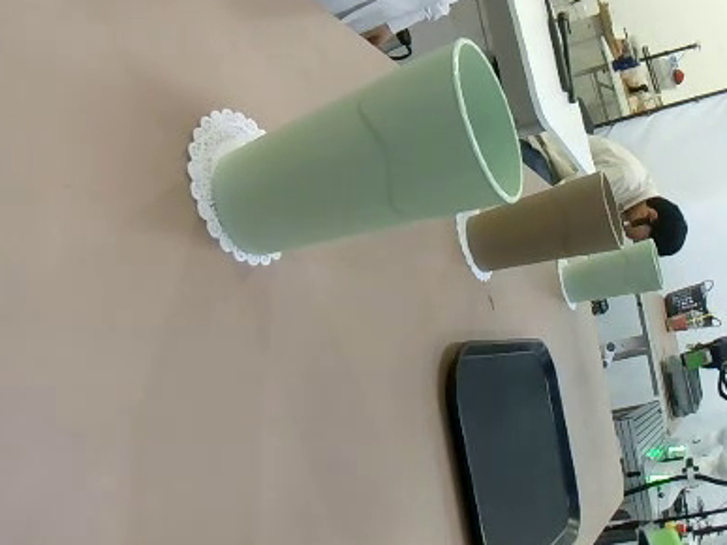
Longest visible extent of the brown cup at pixel (547,226)? -> about 16.4 cm
What does the brown cup at pixel (547,226) measure across? -> about 7.1 cm
Compute the depth of the brown cup at pixel (547,226) in camera coordinates. -> about 69.5 cm
